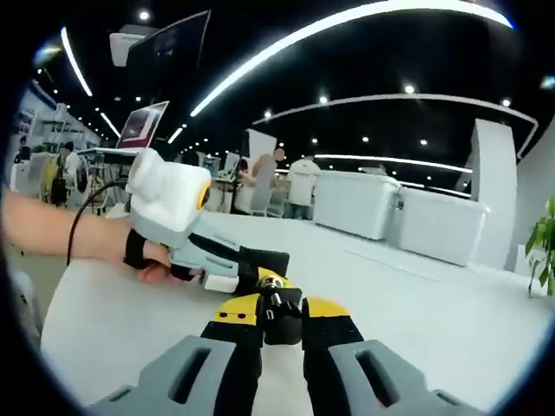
[request] does the spot at (252, 252) exceed 44 cm in distance from the camera
Write 1 for yes and 0 for no.
[reply] 0
[request] does the spot at (332, 110) exceed 190 cm in distance from the camera
Write 1 for yes and 0 for no.
[reply] 1
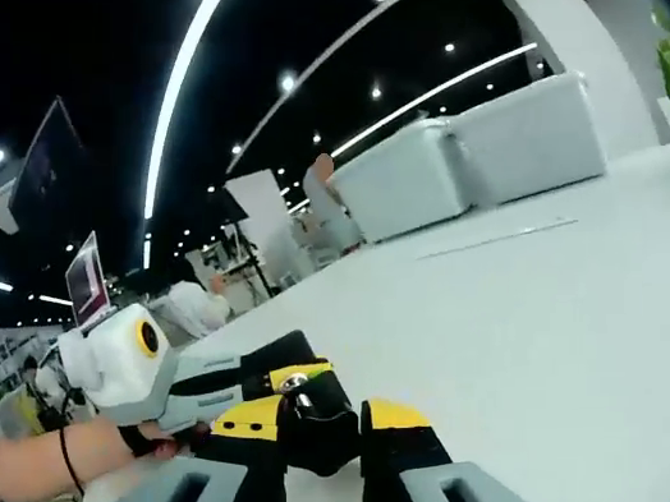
[request] does the spot at (482, 385) exceed 20 cm in distance from the camera
Write 1 for yes and 0 for no.
[reply] 0
[request] does the spot at (365, 206) exceed 60 cm in distance from the camera
Write 1 for yes and 0 for no.
[reply] 1
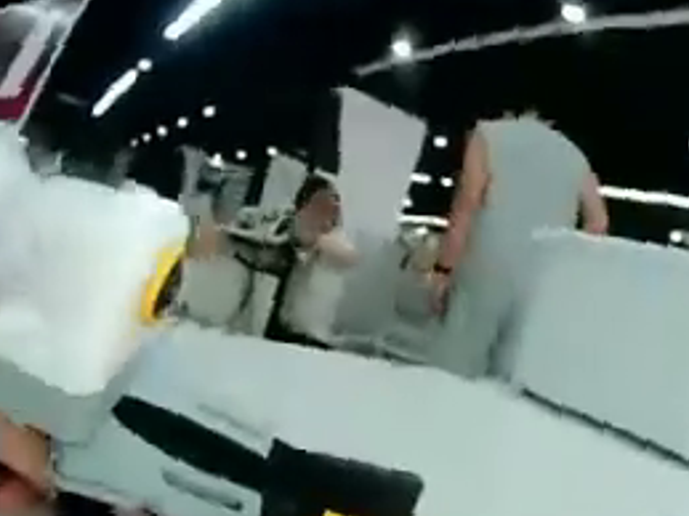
[request] does the spot at (408, 30) exceed 900 cm in distance from the camera
Write 1 for yes and 0 for no.
[reply] 0
[request] does the spot at (6, 86) exceed 41 cm in distance from the camera
Write 1 for yes and 0 for no.
[reply] 1
